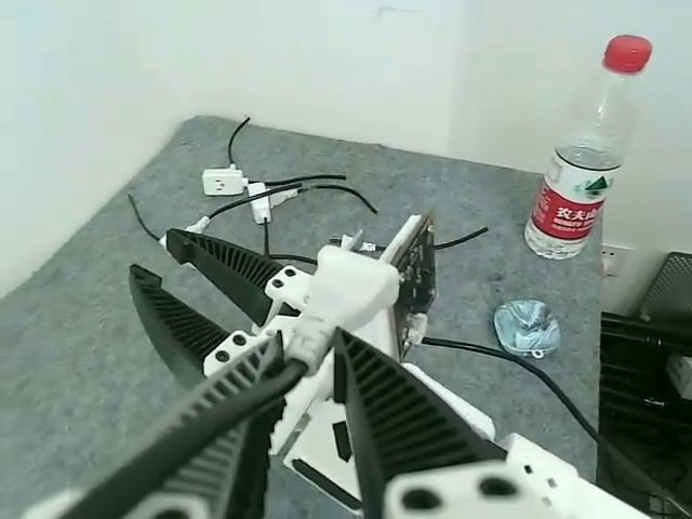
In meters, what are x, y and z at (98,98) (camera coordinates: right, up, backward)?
(-0.319, 0.212, -0.641)

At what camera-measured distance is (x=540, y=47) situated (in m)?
0.566

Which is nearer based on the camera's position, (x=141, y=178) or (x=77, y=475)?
(x=77, y=475)

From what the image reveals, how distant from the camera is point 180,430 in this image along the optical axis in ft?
0.288

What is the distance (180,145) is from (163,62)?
0.411ft

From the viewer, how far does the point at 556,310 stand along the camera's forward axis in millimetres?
512

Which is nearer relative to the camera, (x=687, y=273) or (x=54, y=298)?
(x=54, y=298)

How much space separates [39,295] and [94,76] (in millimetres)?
294

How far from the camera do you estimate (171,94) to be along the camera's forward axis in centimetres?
76.2

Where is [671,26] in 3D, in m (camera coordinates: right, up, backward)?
(0.361, 0.258, -0.533)

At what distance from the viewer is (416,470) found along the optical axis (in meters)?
0.081

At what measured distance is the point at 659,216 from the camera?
2.390 feet

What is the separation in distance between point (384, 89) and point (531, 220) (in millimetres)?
269

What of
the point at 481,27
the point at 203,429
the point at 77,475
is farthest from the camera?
the point at 481,27

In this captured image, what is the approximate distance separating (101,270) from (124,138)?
0.248 metres

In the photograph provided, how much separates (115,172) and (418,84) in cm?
43.5

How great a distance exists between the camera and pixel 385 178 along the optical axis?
0.663 meters

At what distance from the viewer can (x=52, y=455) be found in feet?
1.364

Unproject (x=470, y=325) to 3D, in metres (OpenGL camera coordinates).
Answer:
(0.133, -0.067, -0.508)

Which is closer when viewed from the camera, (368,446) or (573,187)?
(368,446)

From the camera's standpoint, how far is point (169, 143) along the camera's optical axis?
0.724m

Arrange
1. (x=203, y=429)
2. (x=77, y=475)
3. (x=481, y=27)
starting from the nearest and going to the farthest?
(x=203, y=429) → (x=77, y=475) → (x=481, y=27)

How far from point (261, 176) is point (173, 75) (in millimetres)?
239
